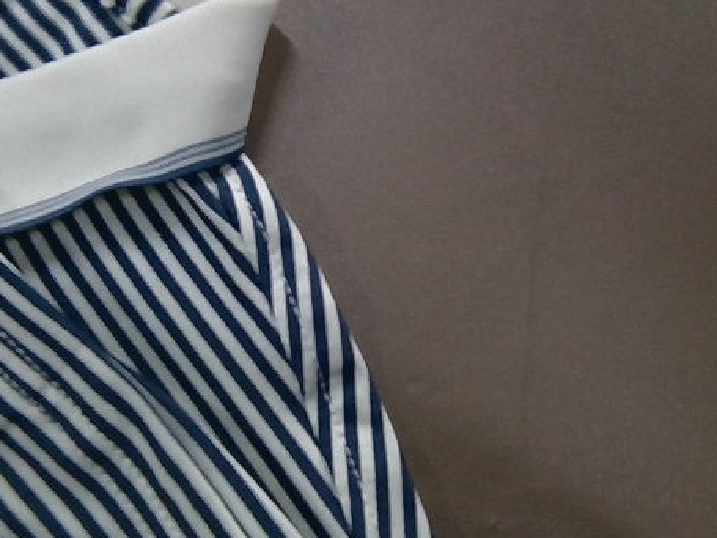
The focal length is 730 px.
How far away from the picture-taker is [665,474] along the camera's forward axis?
0.540 feet

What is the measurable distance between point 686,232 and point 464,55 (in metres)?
0.068

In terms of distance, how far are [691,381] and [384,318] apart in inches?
2.78

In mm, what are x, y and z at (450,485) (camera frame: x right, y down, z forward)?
(21, 49, 165)

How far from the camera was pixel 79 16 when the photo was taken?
7.30 inches

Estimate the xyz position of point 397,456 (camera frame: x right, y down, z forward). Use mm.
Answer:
(9, 43, 166)

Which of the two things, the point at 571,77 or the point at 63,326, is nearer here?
the point at 63,326

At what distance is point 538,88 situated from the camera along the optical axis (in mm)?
185

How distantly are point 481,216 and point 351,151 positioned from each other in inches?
1.40

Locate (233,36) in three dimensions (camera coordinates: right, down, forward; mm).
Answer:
(-30, -56, 175)

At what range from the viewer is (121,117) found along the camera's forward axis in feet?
0.573

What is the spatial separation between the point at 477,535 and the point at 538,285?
0.194ft

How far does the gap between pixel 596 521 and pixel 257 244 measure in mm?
99

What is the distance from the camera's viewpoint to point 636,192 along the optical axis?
0.179 meters

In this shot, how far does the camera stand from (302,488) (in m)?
0.163

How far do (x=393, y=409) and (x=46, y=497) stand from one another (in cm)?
8.2

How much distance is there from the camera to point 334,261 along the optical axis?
6.95 inches

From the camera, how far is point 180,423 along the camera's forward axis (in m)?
0.161

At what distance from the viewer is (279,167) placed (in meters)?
0.182
